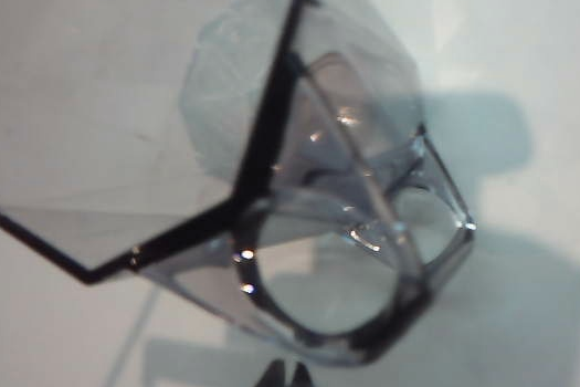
> Relative to where the hand is now, is the spot at (197, 77) left or right?
left
> camera to the spot at (197, 77) distance pls
Measure in cm.
~21.2 centimetres
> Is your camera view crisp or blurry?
The view is rather blurry, with soft edges and little fine detail.
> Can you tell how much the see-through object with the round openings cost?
No, its price can't be told from the photo.
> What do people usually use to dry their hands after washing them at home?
A towel
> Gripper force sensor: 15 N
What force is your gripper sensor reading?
15 N
> To point my fingers straight at the spot at (197, 77), up or down in my image?
up
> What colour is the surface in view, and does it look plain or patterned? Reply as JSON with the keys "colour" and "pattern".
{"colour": "whitish grey", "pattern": "plain"}
